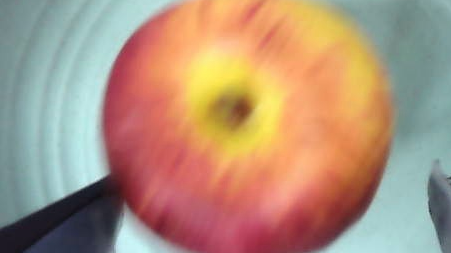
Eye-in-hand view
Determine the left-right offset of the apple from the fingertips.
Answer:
left 6 millimetres
